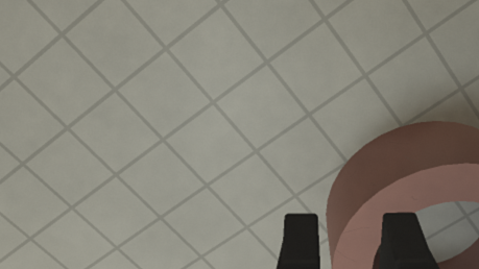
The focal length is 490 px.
The TCP must translate sideways to align with the roll of tape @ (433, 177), by 1.9 in to the right.
The lateral move that lines the hand up with point (313, 129) is 0.2 in to the left.
The approach-axis offset between the TCP and the roll of tape is 3.8 in.
The forward offset of point (313, 129) from the gripper's fingertips along the gripper's axis is 5.6 in.
